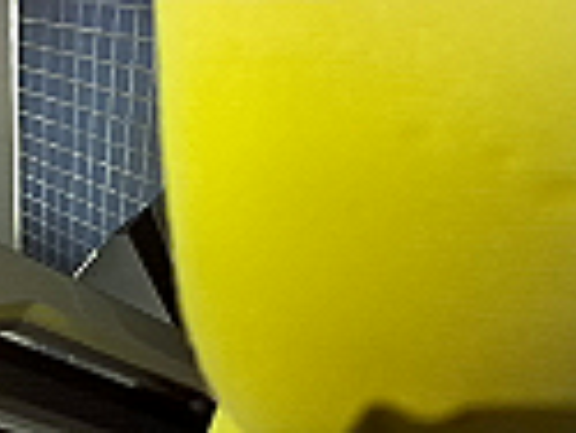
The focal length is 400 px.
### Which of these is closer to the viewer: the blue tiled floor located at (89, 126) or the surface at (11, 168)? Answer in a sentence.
Of the blue tiled floor located at (89, 126) and the surface at (11, 168), the shallower in depth is the blue tiled floor located at (89, 126).

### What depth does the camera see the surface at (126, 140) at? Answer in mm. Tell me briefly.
The surface at (126, 140) is at a depth of 805 mm.

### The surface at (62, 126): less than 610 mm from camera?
no

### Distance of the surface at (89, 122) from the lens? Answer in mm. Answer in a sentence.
In this image, the depth of the surface at (89, 122) is roughly 841 mm.

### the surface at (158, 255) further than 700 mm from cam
no

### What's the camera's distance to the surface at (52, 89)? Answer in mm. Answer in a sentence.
In camera coordinates, the surface at (52, 89) has a depth of 869 mm.

